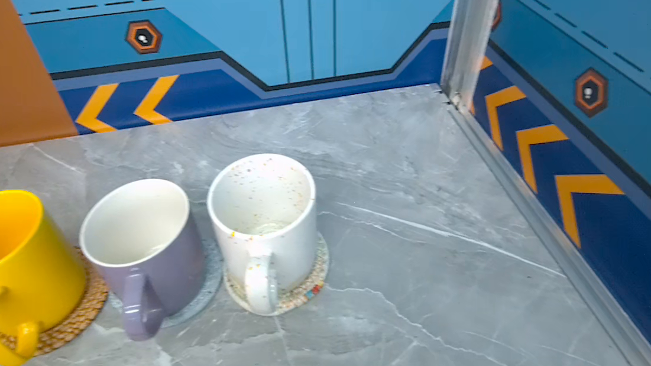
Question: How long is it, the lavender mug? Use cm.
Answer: I'd put the lavender mug at 11.5 cm.

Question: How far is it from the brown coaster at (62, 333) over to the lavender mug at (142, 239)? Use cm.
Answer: 9.8 cm or so.

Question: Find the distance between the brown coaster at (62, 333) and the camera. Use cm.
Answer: About 35.8 cm from the camera.

